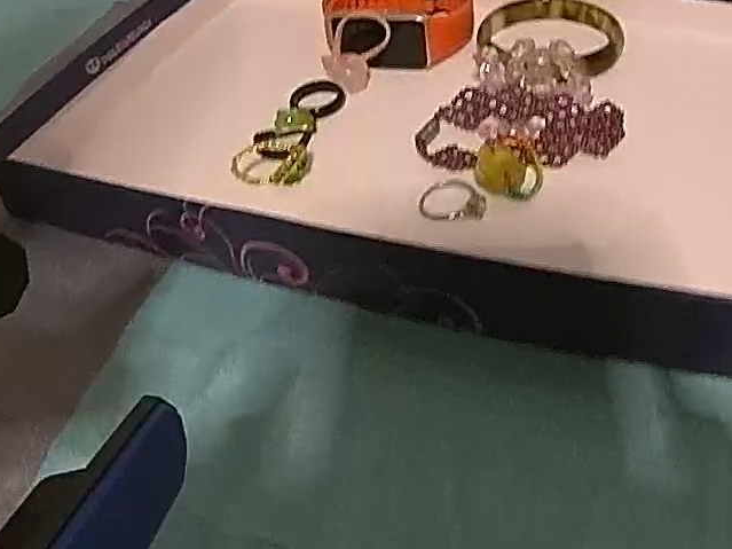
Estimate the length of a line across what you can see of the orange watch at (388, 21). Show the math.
True size ≈ 6.3 cm
Endpoints: (324, 21), (473, 21)
Apparent size = 473 - 324 = 149 px
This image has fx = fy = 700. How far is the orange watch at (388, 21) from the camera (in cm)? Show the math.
Depth = focal length · true size / apparent size = 700 · 6.3 / 149 = 29.6 cm
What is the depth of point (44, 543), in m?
0.07
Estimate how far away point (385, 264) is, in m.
0.18
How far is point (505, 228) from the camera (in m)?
0.22
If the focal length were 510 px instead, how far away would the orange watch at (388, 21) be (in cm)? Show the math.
Depth = focal length · true size / apparent size = 510 · 6.3 / 149 = 21.6 cm
